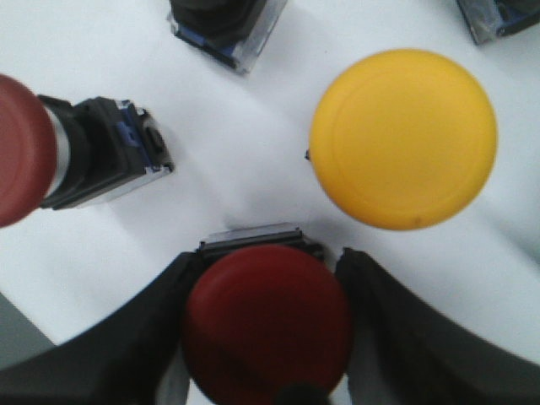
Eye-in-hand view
To fit around the yellow button near column 403, row 139, the fingers should spread 4 centimetres.
The distance from the upright red button near column 265, row 326 to the yellow button near column 403, row 139 is 5 centimetres.
From the viewpoint of this photo, the upright red button near column 265, row 326 is 9 centimetres away.
